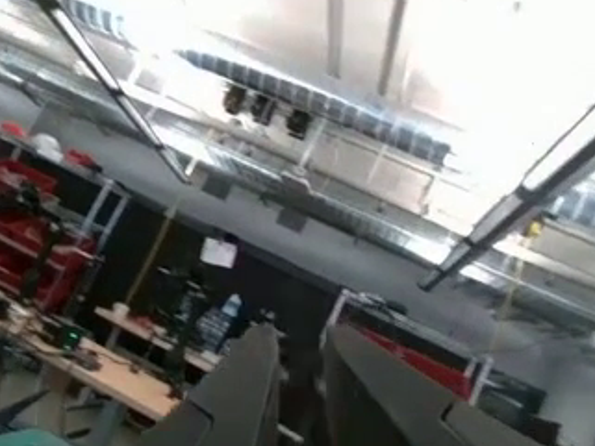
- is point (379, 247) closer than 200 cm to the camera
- no
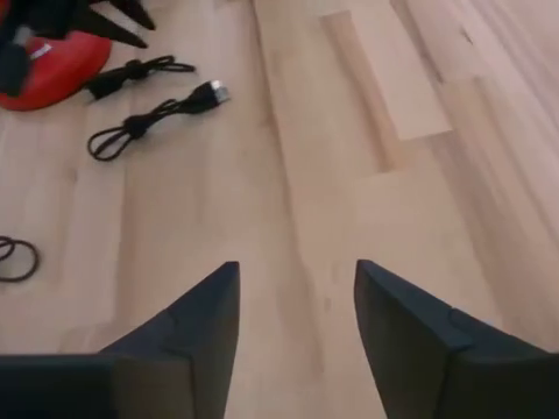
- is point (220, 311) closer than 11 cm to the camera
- yes
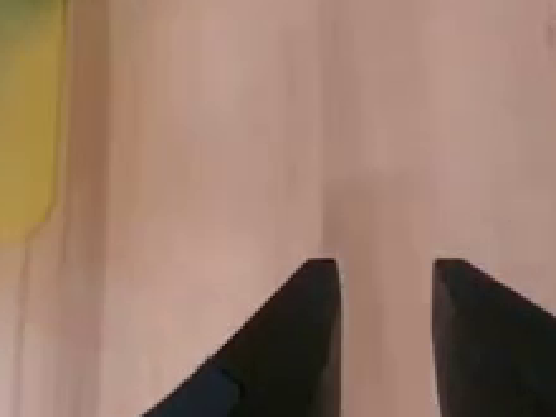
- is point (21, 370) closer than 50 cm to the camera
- yes
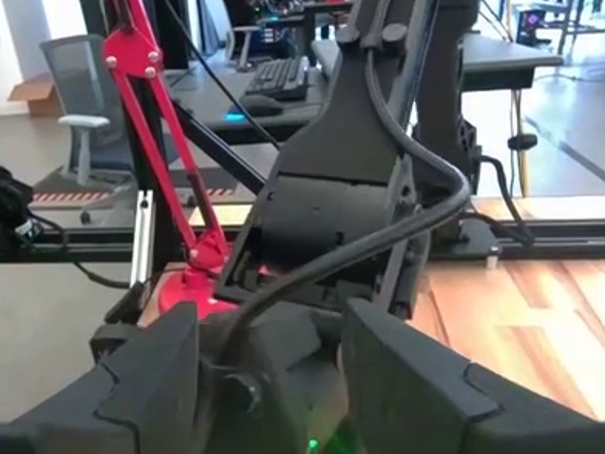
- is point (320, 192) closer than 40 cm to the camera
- yes
